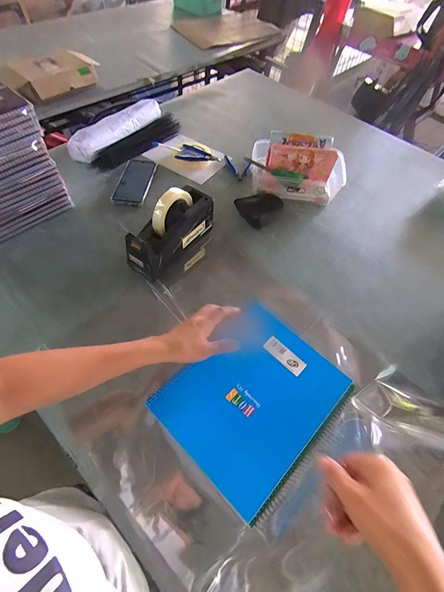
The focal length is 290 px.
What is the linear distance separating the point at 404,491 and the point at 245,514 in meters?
0.199

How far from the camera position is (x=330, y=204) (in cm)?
77.7

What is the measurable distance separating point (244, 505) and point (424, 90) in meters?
2.086

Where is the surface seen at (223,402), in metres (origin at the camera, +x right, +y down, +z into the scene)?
(0.002, 0.158, 0.432)

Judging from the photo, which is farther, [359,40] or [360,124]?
[359,40]

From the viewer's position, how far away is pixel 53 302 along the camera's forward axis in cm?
58.0

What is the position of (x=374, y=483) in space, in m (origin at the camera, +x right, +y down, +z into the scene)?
(0.132, 0.163, 0.254)

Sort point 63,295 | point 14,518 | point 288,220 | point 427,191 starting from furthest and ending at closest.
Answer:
point 427,191 > point 288,220 > point 63,295 > point 14,518

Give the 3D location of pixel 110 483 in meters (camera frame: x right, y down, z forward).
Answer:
(-0.172, 0.290, 0.446)

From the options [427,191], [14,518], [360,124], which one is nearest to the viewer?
[14,518]

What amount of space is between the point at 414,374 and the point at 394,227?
39.2cm

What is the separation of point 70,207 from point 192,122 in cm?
51.0

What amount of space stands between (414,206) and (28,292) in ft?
3.214

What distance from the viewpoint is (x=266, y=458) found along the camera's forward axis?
394 millimetres

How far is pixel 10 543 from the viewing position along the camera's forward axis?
0.210 meters

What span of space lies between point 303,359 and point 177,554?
0.321 metres

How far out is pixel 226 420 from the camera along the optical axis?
1.391 feet

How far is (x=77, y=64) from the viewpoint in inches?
51.04

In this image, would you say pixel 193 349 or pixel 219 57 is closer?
pixel 193 349

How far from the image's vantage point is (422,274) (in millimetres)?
668

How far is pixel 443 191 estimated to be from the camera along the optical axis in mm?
803

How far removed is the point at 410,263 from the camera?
0.684m

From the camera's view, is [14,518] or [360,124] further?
[360,124]
